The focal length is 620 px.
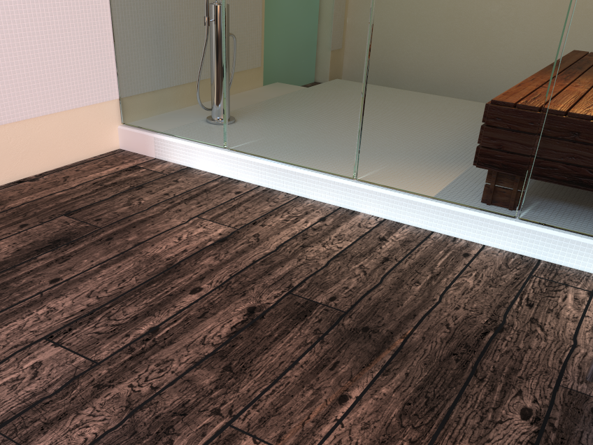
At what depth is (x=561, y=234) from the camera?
2229 mm

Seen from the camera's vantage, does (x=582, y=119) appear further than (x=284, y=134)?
No

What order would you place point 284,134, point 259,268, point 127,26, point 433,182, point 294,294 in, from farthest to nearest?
point 127,26, point 284,134, point 433,182, point 259,268, point 294,294

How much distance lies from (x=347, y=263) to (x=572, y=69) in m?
0.99

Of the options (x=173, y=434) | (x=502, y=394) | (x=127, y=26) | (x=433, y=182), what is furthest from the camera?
(x=127, y=26)

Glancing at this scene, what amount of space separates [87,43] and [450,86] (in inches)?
67.4

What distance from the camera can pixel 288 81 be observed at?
2.62 meters

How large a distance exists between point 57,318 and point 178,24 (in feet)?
5.06

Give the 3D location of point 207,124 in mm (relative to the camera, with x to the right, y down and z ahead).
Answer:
(-419, -462, 2947)

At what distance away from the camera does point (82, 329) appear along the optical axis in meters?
1.79

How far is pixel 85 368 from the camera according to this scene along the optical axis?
1.63 m

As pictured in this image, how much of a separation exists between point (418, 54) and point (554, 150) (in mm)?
598

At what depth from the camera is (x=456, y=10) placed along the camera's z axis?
2163 millimetres

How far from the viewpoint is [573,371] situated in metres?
1.69

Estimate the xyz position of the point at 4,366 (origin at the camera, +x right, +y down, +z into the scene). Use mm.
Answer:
(-761, 375, 1627)

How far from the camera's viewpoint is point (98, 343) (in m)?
1.73

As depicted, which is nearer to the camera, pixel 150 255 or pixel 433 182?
pixel 150 255

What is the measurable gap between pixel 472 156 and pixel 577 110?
1.31 ft

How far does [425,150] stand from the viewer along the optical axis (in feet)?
7.90

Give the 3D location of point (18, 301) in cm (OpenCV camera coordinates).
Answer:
(-85, 24, 191)

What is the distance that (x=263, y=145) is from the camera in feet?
9.25

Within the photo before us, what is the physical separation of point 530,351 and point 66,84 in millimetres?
2303

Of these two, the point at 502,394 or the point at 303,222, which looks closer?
the point at 502,394
